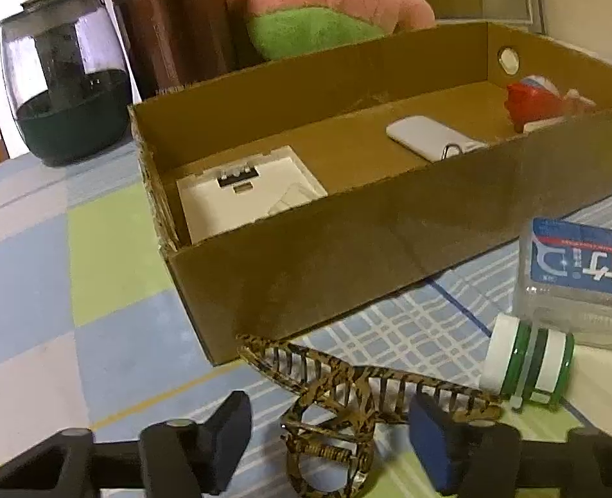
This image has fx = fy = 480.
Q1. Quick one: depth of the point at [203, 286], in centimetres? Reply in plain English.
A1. The point at [203, 286] sits 18.2cm from the camera.

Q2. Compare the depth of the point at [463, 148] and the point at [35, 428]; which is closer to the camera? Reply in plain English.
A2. Between the point at [463, 148] and the point at [35, 428], the one closer to the camera is the point at [35, 428].

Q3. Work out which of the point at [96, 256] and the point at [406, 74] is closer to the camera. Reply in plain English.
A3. Of the point at [406, 74] and the point at [96, 256], the one nearer the lens is the point at [96, 256].

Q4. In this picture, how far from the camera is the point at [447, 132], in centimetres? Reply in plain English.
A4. From the viewpoint of this photo, the point at [447, 132] is 33.9cm away.

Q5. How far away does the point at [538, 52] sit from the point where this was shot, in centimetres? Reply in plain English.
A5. The point at [538, 52] lies at roughly 36.0cm from the camera.

